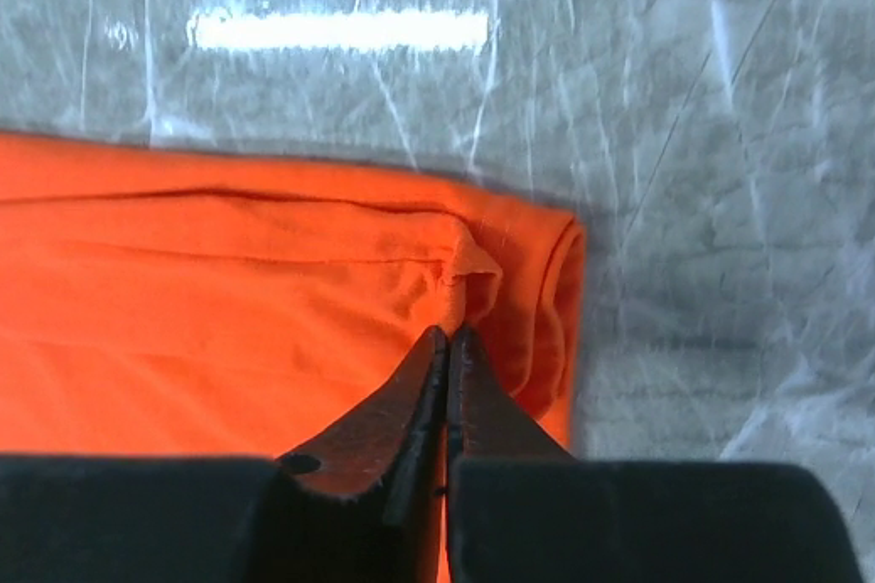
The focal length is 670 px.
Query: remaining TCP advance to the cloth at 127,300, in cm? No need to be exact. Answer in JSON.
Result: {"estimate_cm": 4}
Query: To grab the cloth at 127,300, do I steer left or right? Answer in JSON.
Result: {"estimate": "left"}
